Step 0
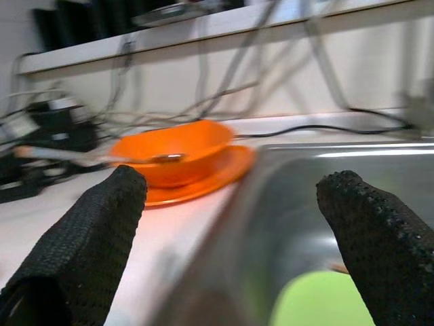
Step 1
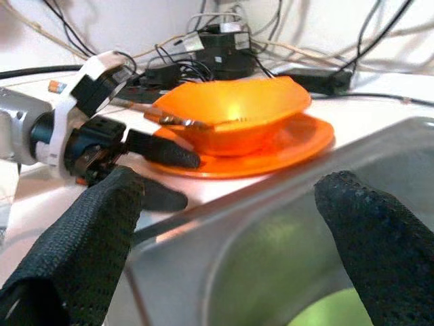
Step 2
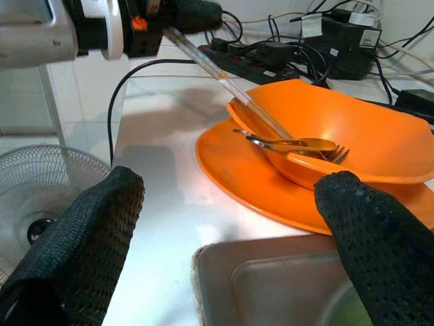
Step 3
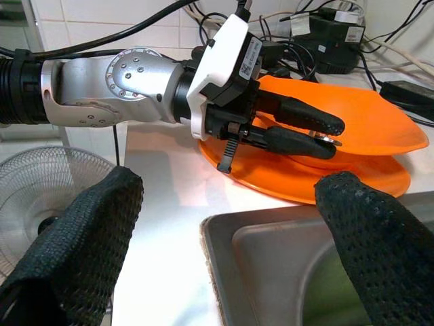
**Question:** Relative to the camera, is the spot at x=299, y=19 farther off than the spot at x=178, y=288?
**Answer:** Yes.

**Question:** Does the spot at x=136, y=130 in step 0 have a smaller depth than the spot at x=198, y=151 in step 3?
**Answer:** No.

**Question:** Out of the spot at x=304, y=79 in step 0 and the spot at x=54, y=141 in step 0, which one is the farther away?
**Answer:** The spot at x=54, y=141 in step 0.

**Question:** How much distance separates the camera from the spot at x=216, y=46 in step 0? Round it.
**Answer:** 53 centimetres.

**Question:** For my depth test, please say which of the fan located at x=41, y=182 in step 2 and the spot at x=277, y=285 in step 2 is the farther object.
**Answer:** The fan located at x=41, y=182 in step 2.

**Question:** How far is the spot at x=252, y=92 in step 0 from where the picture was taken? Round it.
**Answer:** 54 centimetres.

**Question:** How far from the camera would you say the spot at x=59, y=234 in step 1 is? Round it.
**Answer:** 6 centimetres.

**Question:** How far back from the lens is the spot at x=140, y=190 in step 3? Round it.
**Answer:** 10 centimetres.

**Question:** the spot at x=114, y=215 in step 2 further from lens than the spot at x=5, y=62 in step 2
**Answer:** No.

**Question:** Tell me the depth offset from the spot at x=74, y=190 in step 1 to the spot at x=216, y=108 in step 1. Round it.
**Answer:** 7 centimetres.

